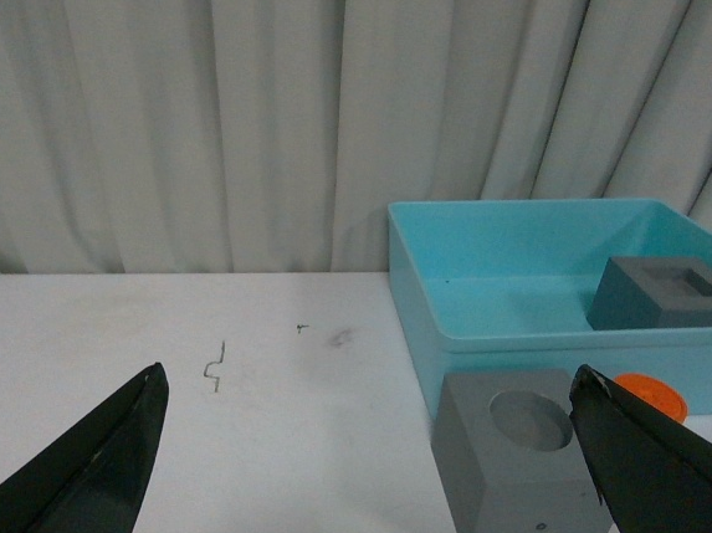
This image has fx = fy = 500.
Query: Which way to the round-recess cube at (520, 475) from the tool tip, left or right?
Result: right
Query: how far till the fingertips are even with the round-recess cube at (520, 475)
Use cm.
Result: 10.7
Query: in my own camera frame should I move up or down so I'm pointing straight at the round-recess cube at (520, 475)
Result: down
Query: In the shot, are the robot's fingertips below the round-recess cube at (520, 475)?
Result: no
